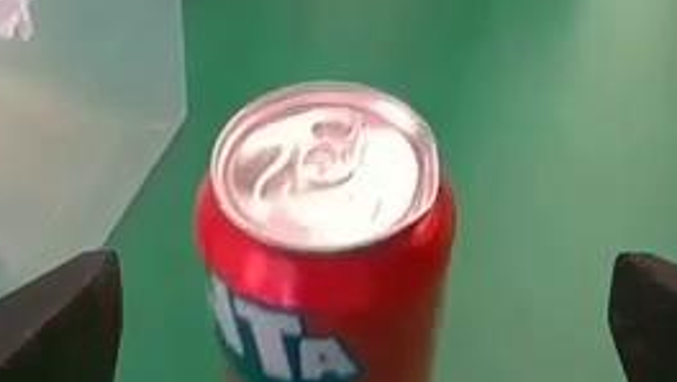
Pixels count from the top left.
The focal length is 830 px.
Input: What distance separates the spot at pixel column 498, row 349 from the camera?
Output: 30.1 centimetres
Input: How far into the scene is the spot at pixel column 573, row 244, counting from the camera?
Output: 33.4 centimetres
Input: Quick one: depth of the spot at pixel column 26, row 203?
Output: 28.0 centimetres
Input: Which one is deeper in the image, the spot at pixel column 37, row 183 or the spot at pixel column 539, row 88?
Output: The spot at pixel column 539, row 88
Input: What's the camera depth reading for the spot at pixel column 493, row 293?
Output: 31.7 centimetres
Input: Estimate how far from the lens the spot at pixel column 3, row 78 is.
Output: 24.1 centimetres
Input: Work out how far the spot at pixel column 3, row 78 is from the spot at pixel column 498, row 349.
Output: 19.0 centimetres
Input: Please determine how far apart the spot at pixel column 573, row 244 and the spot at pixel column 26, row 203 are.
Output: 20.6 centimetres
